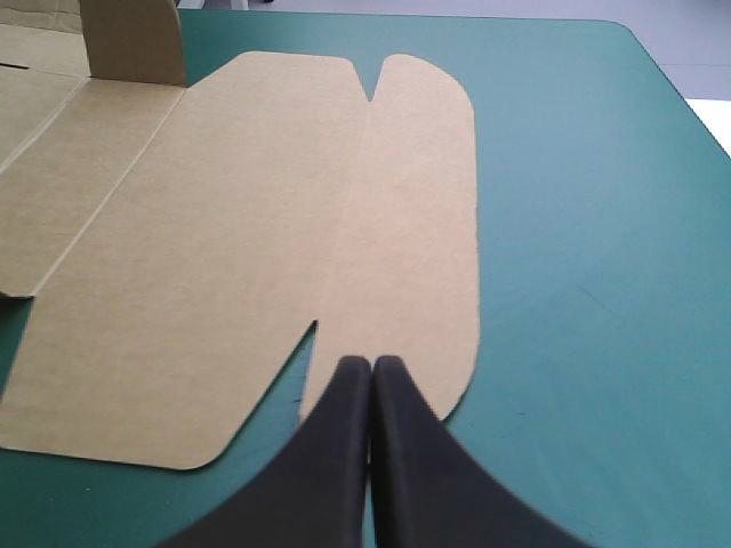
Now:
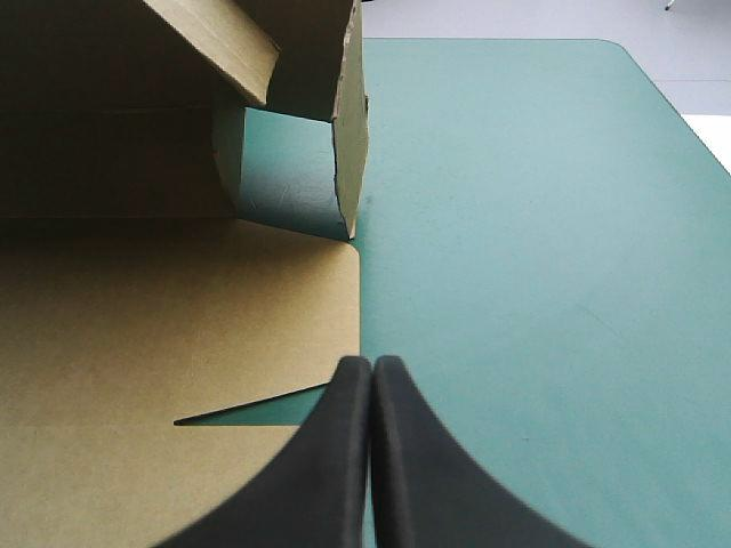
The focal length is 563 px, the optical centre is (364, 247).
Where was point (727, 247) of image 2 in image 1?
[725, 230]
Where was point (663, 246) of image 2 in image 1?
[661, 228]
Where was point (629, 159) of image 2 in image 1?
[631, 142]
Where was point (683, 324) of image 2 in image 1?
[680, 305]
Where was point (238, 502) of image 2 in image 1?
on the gripper
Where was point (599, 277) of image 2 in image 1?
[597, 258]
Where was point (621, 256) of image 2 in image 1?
[620, 237]
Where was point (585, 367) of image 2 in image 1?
[581, 345]
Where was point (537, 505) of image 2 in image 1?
[530, 477]
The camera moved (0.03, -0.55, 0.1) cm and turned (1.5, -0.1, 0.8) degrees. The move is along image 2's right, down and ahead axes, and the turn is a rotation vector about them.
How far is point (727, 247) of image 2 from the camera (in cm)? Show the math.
Same point in image 1: (725, 230)
Lens distortion: small
With the camera's turn undone = (725, 230) rotated by (-1.5, 0.1, -0.8) degrees = (726, 240)
Shift in y = 240 - 247 = -7 px, too small to triangulate
Estimated depth ≈ 42.1 cm
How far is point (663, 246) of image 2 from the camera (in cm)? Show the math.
Same point in image 1: (661, 228)
Lens distortion: small
With the camera's turn undone = (661, 228) rotated by (-1.5, 0.1, -0.8) degrees = (662, 239)
Shift in y = 239 - 246 = -7 px, too small to triangulate
Estimated depth ≈ 42.1 cm
